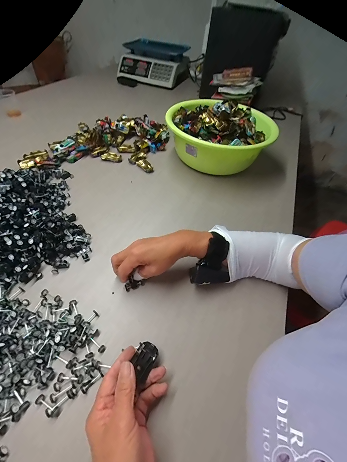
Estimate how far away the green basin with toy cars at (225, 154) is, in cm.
61.5
